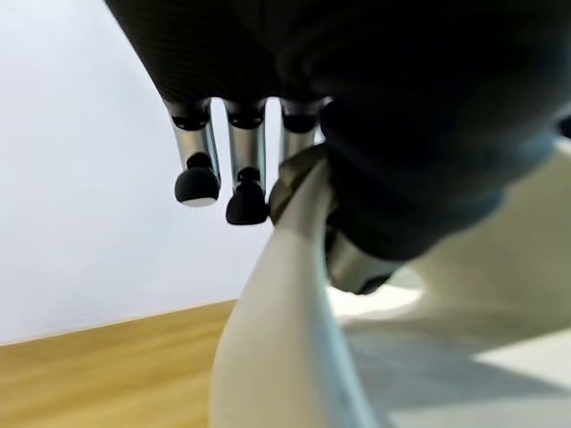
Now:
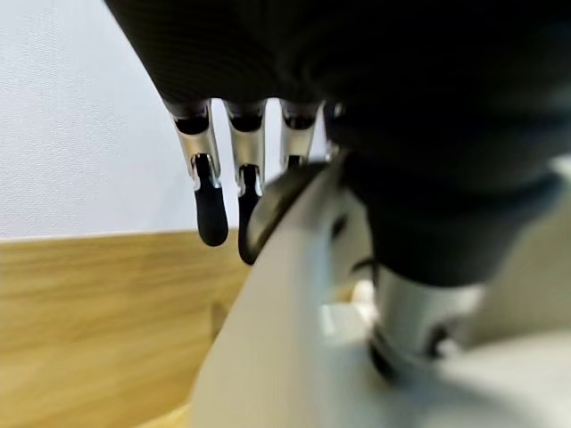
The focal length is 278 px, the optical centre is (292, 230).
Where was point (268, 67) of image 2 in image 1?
on the gripper
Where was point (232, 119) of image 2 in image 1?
on the gripper
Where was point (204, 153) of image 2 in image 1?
on the gripper
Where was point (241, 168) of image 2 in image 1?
on the gripper
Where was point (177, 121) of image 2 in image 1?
on the gripper
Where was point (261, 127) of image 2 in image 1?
on the gripper
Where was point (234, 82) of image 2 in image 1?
on the gripper
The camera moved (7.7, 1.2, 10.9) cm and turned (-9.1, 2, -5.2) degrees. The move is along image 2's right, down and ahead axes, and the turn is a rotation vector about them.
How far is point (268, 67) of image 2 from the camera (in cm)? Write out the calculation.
Match in image 1: it moves with the camera, so can't triangulate
Depth by eye ≈ 5.6 cm
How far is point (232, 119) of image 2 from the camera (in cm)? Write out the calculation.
Match in image 1: it moves with the camera, so can't triangulate
Depth by eye ≈ 12.7 cm
